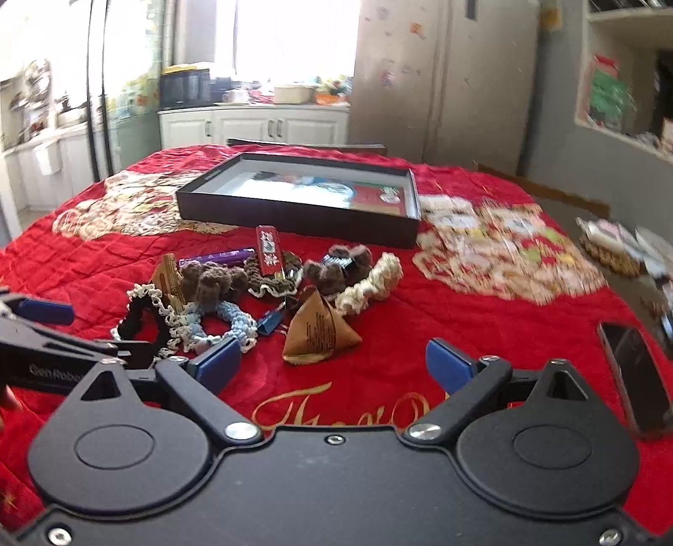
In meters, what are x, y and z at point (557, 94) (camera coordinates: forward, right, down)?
(1.027, 1.043, -0.799)

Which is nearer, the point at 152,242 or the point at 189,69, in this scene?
the point at 152,242

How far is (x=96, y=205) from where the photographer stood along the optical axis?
42.8cm

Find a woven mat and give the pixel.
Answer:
[610,248]

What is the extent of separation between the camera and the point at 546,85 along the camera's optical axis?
1.10m

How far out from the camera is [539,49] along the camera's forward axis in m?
1.08

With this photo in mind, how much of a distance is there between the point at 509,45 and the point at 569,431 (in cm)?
168.6

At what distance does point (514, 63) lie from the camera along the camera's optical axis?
1.10 meters

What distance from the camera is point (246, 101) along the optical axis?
5.926ft

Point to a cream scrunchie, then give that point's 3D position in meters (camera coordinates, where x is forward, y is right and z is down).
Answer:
(370, 284), at (0.234, 0.027, 0.015)

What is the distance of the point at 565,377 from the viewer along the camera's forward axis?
70 millimetres

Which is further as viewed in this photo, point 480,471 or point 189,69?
point 189,69

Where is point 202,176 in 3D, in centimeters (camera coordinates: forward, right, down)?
(43.8, -20.1, -13.5)

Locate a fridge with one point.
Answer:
(442, 84)

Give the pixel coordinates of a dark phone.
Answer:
(635, 378)

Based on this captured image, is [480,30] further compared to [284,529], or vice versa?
[480,30]

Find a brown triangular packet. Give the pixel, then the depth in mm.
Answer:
[318, 332], 208 mm

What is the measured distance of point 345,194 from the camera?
47.9 cm

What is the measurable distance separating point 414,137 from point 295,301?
1.38 metres

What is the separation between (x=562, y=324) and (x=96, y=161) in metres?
2.17

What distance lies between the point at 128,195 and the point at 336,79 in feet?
5.66

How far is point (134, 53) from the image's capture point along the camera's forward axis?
4.936ft
